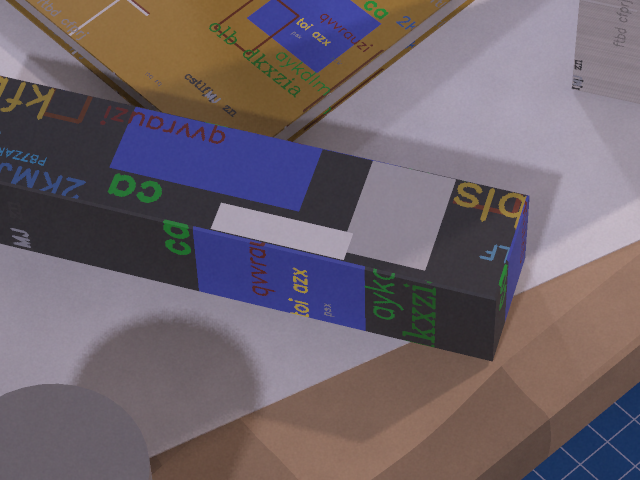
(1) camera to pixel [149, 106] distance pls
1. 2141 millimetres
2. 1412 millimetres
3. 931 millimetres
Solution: 3.
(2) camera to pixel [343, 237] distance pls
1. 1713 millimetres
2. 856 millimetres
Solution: 2.
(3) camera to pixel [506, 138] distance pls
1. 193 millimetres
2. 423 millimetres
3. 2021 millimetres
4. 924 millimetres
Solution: 4.
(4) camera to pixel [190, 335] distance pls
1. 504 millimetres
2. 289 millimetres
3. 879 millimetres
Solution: 3.
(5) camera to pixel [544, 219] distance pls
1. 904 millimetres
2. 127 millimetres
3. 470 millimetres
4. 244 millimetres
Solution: 1.
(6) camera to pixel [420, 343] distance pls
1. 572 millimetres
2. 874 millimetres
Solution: 2.
